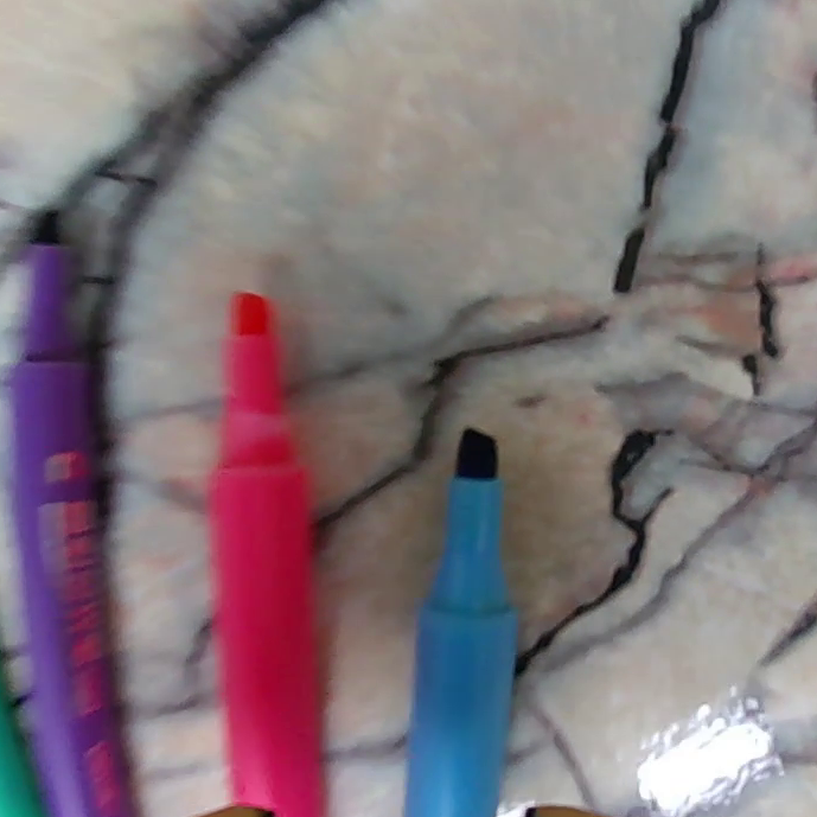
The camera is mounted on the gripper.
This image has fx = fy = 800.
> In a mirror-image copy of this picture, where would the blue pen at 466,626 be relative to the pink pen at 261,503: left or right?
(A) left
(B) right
(A) left
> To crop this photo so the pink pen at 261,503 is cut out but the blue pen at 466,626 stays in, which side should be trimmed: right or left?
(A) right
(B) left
(B) left
